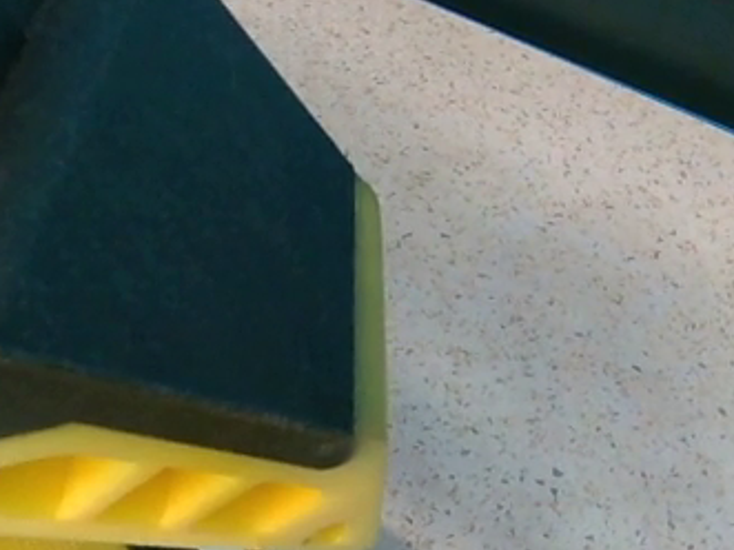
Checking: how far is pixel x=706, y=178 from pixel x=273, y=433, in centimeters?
~46.6 centimeters
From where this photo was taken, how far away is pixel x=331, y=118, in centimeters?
~48.8 centimeters
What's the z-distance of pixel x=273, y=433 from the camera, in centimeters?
~6.4 centimeters
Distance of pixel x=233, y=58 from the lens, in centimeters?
~8.3 centimeters
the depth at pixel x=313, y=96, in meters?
~0.497 meters
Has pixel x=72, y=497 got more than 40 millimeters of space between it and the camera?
yes
